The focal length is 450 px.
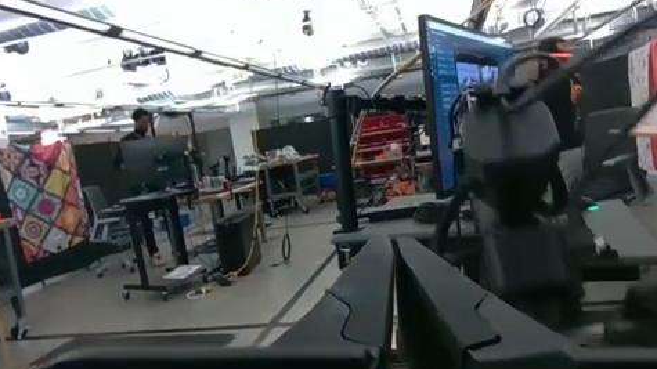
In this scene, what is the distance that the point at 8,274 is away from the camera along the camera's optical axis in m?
3.942

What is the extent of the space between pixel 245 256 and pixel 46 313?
1806 mm

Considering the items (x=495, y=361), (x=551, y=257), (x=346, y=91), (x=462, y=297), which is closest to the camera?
(x=495, y=361)

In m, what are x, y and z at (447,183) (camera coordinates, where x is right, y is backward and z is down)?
(0.270, -1.001, -0.003)

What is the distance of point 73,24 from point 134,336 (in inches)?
92.96

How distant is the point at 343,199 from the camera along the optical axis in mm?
1268

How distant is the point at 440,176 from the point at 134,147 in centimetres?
387.3

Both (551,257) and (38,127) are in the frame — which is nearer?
(551,257)

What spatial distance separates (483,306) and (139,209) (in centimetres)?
461.6

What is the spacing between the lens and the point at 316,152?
19.085 ft

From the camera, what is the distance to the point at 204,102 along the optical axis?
5.515m

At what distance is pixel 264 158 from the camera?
18.776ft

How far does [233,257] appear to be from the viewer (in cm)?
446.7

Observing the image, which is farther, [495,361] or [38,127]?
[38,127]

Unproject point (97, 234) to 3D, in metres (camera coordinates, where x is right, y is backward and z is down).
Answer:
(-2.566, -5.124, 0.554)

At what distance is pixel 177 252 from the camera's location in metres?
4.576

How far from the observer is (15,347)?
11.336 feet

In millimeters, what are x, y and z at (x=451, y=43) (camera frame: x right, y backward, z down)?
(300, -1068, -343)

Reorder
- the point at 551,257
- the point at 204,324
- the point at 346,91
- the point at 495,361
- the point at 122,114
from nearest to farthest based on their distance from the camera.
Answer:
the point at 495,361
the point at 551,257
the point at 346,91
the point at 204,324
the point at 122,114

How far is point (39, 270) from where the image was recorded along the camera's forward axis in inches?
188.99

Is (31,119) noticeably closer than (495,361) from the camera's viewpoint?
No

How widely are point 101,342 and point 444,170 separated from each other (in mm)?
3236

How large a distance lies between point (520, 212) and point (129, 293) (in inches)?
180.90
